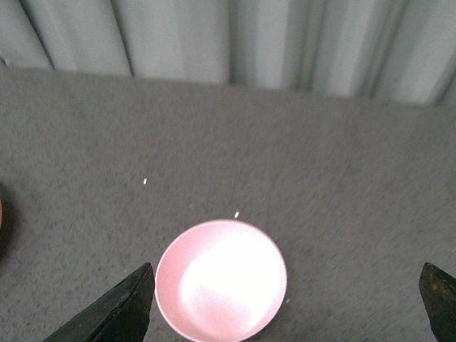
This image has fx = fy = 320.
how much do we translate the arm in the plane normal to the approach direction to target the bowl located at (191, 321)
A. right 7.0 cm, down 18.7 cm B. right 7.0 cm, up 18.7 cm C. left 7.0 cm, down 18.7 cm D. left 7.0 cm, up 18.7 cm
C. left 7.0 cm, down 18.7 cm

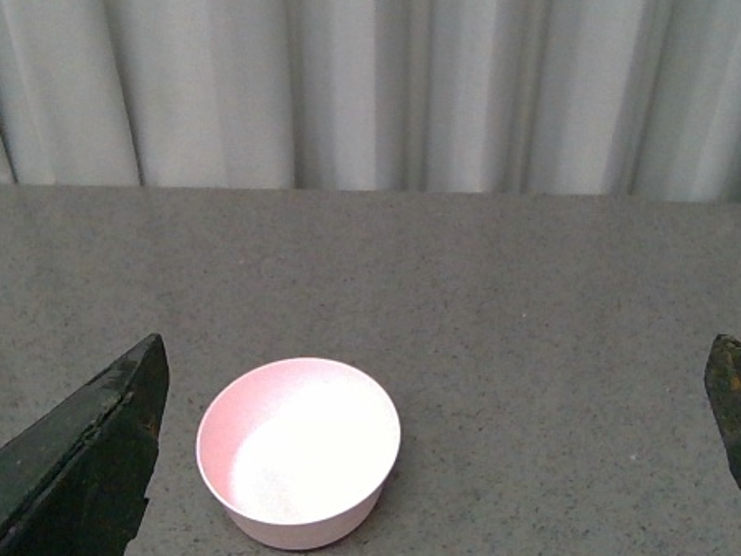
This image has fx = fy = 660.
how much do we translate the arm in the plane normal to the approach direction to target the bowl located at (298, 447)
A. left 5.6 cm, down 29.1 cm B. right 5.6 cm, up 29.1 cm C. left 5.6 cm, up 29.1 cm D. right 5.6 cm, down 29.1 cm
A. left 5.6 cm, down 29.1 cm

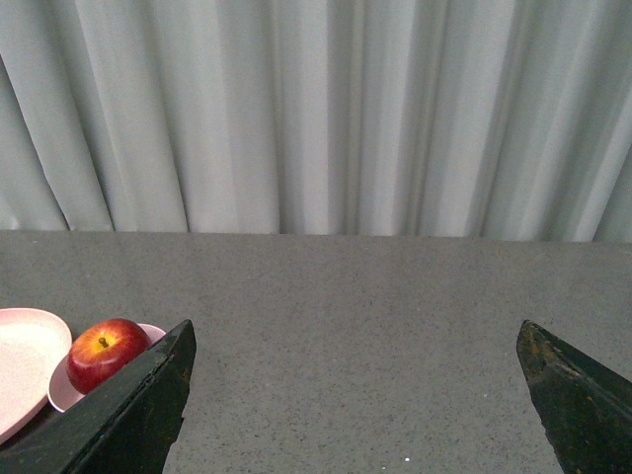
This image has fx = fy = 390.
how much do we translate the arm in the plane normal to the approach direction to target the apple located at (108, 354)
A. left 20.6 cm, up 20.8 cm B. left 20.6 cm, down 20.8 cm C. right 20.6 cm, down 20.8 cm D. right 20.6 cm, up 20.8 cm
B. left 20.6 cm, down 20.8 cm

